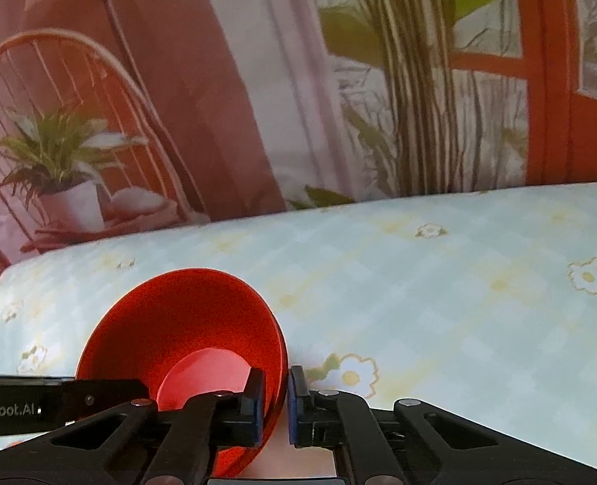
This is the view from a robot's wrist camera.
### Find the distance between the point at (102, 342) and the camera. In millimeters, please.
171 mm

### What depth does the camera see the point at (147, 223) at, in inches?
20.3 in

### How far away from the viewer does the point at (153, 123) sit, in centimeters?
40.8 cm

